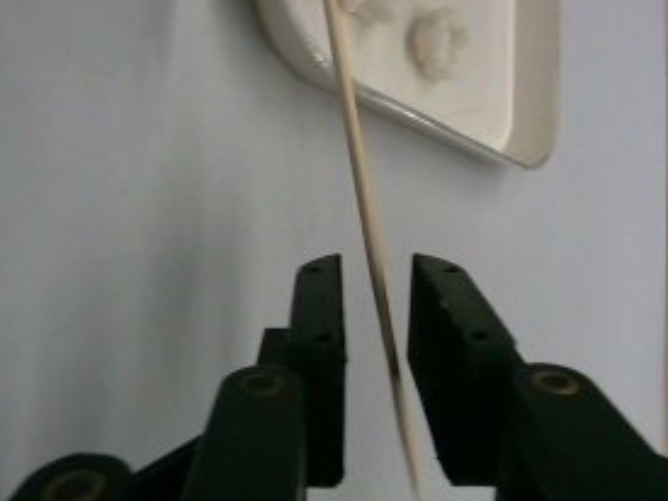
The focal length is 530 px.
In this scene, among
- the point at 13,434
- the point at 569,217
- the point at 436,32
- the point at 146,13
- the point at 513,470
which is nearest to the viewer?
the point at 513,470

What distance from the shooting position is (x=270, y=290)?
140 millimetres

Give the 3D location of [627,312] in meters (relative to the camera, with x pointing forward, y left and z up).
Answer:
(0.329, -0.184, -0.039)

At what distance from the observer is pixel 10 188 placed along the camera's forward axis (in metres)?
0.099

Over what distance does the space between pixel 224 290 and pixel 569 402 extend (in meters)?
0.087

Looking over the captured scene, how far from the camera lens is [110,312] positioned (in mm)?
111

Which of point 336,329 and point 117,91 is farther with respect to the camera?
point 117,91

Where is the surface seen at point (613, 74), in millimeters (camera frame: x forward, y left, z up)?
(331, -174, 110)

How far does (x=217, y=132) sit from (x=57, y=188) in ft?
0.135

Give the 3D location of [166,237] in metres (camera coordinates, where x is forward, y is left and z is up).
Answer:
(0.121, 0.038, 0.003)

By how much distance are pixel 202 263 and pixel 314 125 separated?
5.5cm

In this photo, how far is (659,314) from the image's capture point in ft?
1.224

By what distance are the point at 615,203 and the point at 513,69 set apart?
13.8 centimetres

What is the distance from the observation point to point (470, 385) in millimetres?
74

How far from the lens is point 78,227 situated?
0.107 metres

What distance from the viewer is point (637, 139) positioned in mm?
357

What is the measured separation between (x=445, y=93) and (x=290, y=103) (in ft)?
0.242

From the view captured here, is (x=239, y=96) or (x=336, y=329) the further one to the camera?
(x=239, y=96)

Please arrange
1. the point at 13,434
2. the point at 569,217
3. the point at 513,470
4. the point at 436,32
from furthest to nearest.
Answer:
1. the point at 569,217
2. the point at 436,32
3. the point at 13,434
4. the point at 513,470

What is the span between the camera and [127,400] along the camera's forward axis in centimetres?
11.2

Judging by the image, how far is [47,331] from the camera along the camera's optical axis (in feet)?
0.335

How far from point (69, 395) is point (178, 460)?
5.2cm

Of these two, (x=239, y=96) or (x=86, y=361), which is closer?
(x=86, y=361)
